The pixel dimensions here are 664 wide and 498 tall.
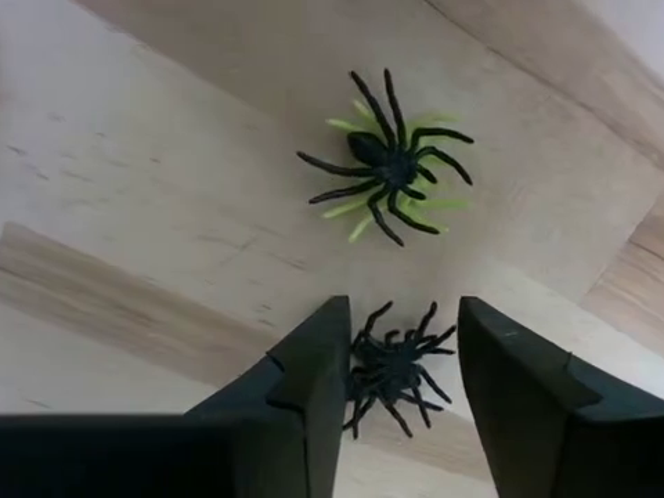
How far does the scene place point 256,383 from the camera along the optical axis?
0.07 m

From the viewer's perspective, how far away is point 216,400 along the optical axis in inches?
2.46

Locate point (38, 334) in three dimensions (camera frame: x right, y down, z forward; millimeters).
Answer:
(-64, 19, 103)

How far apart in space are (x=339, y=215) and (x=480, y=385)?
4.7 cm

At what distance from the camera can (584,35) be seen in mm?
93

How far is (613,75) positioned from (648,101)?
0.47 inches

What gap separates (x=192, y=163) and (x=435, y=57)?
2.15 inches

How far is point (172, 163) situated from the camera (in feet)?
0.31

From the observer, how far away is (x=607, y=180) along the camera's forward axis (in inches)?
4.11

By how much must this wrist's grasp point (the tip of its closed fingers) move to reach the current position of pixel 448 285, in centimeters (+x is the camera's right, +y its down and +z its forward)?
(0.9, -0.8, 0.1)

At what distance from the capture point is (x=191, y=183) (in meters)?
0.10

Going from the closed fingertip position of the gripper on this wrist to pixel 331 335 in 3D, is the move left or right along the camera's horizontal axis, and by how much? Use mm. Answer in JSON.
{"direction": "left", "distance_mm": 20}

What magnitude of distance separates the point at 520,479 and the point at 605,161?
0.07 metres

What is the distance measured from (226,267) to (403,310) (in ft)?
0.14

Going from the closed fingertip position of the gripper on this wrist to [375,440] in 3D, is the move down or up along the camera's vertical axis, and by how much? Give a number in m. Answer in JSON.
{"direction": "down", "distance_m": 0.035}

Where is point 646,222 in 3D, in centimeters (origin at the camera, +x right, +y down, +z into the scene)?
(8.2, -0.7, 10.9)

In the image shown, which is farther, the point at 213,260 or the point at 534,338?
the point at 213,260

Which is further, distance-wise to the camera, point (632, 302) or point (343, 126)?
point (632, 302)

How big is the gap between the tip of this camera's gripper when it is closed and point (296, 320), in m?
0.03

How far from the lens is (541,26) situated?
9.1 centimetres

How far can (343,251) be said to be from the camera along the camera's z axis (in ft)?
0.34

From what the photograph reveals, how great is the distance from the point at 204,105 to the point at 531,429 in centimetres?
8.3

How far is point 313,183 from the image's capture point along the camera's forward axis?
98mm

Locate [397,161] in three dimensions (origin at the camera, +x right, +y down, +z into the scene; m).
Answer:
(0.014, -0.018, 0.093)
